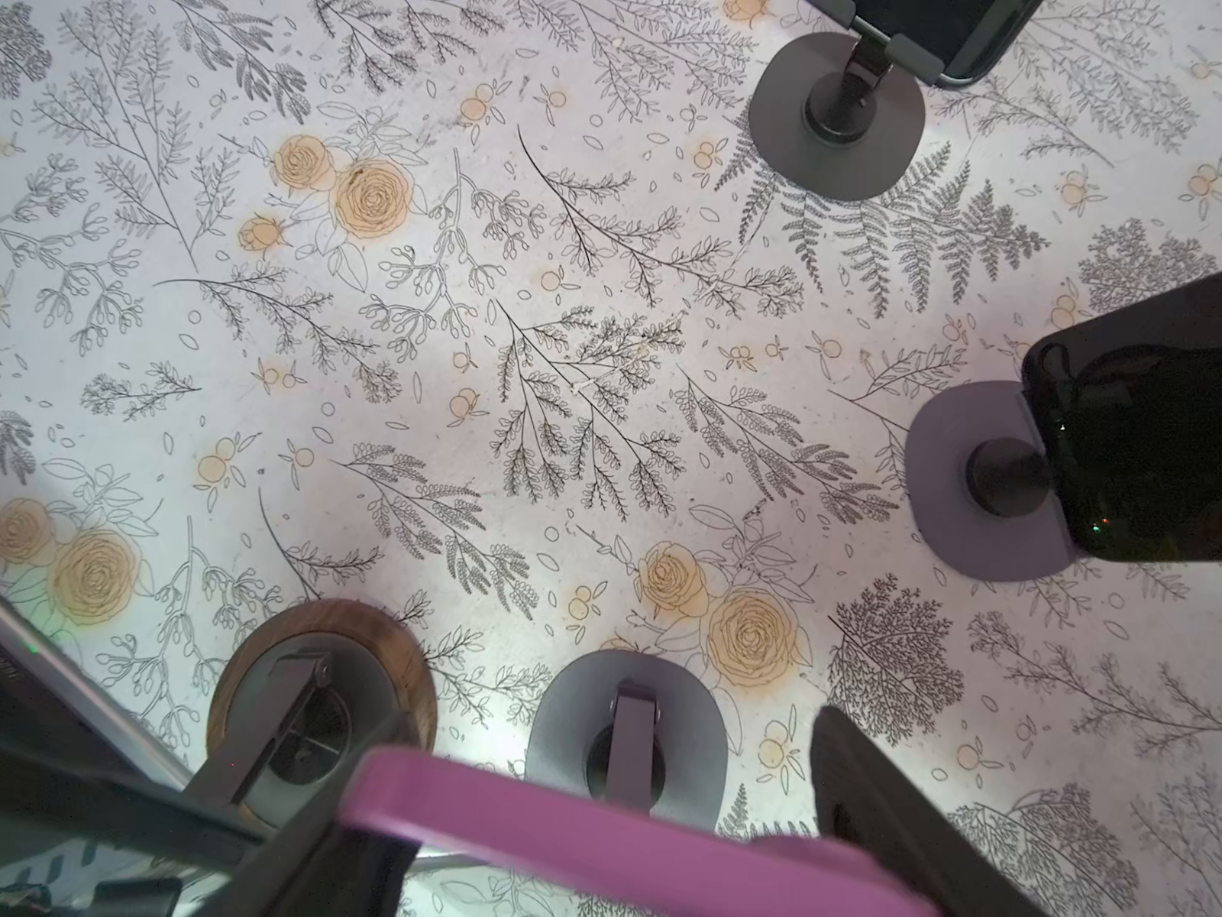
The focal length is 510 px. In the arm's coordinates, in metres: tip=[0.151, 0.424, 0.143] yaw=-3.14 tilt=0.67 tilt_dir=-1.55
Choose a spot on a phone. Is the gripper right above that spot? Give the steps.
Phone: at (1193, 399)
Where the gripper would land: (619, 743)
Gap right in the picture ≈ 0.161 m
Gap up in the picture ≈ 0.075 m
Picture right, in the arm's axes = (cos(yaw), sin(yaw)) = (cos(-3.14), sin(-3.14)) = (-1.000, -0.002)
Picture up, in the arm's axes = (-sin(yaw), cos(yaw)) = (0.002, -1.000)
Move = gap right · picture right + gap up · picture up = 0.161 · (-1.000, -0.002) + 0.075 · (0.002, -1.000) = (-0.161, -0.075) m
New position = tip + move = (0.151, 0.424) + (-0.161, -0.075) = (-0.010, 0.349) m
Length of the move = √((-0.161)² + (-0.075)²) = 0.178 m
Lined up (within 0.02 m)? 0.178 ≥ 0.02, so no
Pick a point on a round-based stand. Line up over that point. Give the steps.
Round-based stand: at (857, 170)
Where the gripper would land: (619, 743)
Gap right in the picture ≈ 0.113 m
Gap up in the picture ≈ 0.208 m
Picture right, in the arm's axes = (cos(yaw), sin(yaw)) = (cos(-3.14), sin(-3.14)) = (-1.000, -0.002)
Picture up, in the arm's axes = (-sin(yaw), cos(yaw)) = (0.002, -1.000)
Move = gap right · picture right + gap up · picture up = 0.113 · (-1.000, -0.002) + 0.208 · (0.002, -1.000) = (-0.113, -0.208) m
New position = tip + move = (0.151, 0.424) + (-0.113, -0.208) = (0.038, 0.216) m
Length of the move = √((-0.113)² + (-0.208)²) = 0.237 m
Lined up already (within 0.02 m)? 0.237 ≥ 0.02, so no
